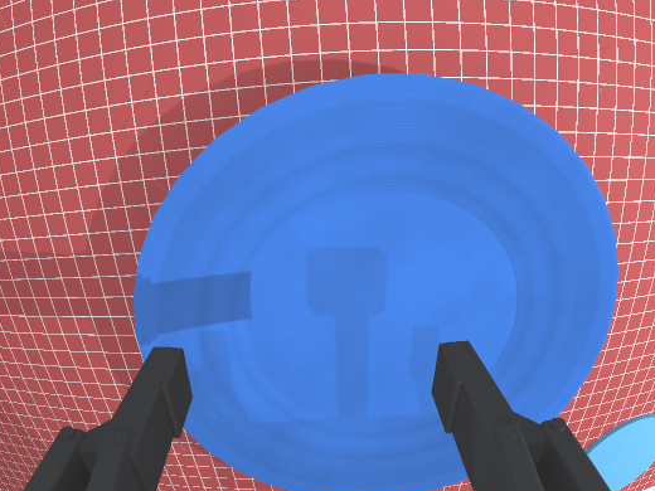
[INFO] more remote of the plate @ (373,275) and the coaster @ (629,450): the coaster
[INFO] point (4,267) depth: 7.9in
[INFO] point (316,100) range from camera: 6.2in
